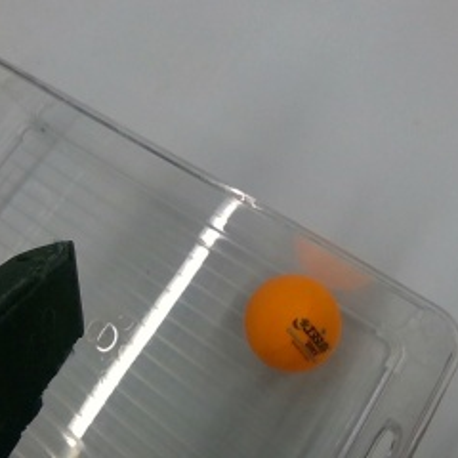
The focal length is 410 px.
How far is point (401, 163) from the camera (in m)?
0.215
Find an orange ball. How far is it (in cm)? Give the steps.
Position in the image: (292, 319)
Edge pixels: (292, 275), (292, 371)
Span in the image = 371 - 275 = 96 px
Actual span ≈ 3.9 cm
Distance = focal length · actual span / span in the image = 410 · 3.9 / 96 = 16.7 cm
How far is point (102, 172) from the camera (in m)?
0.244
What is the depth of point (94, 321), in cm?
21.5
